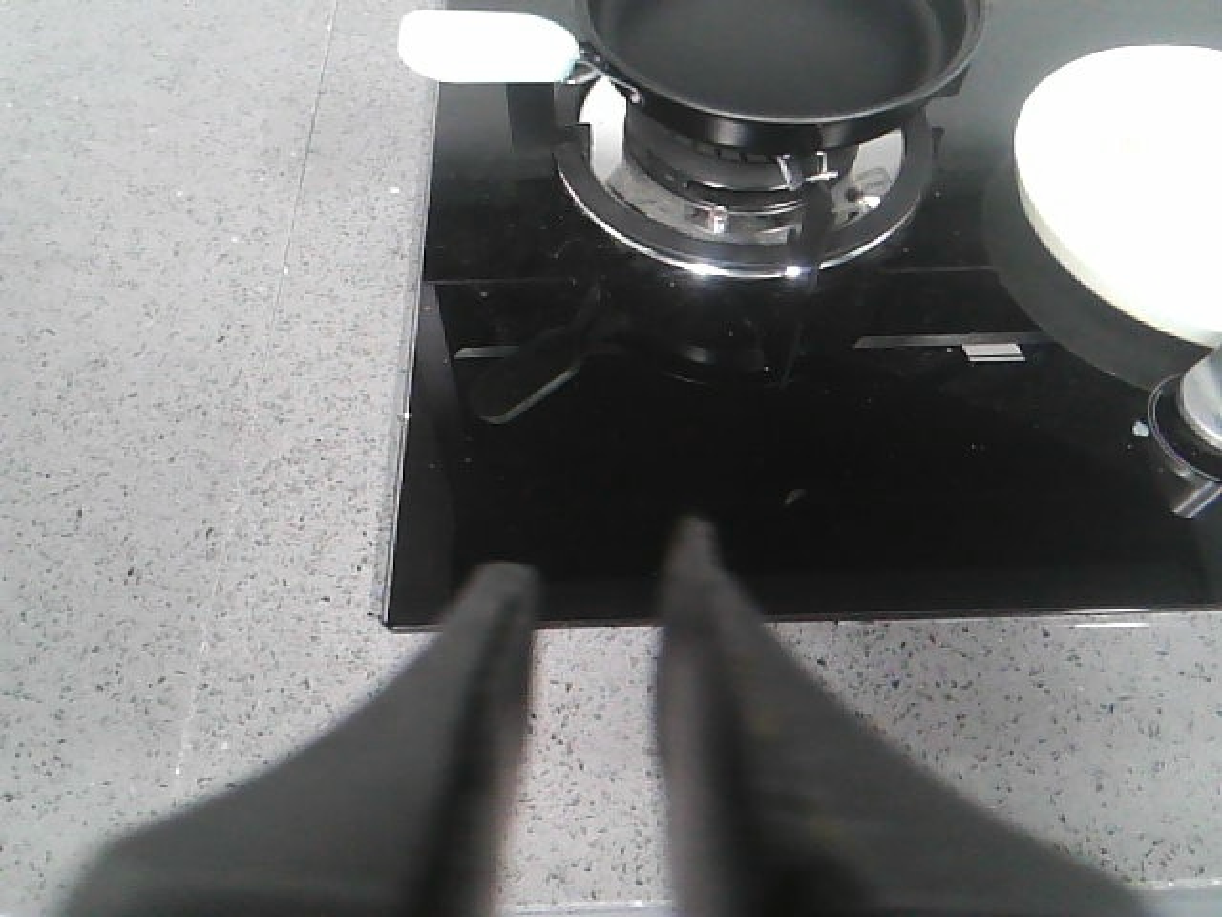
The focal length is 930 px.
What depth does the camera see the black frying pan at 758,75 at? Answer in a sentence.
The black frying pan at 758,75 sits about 37.1 cm away.
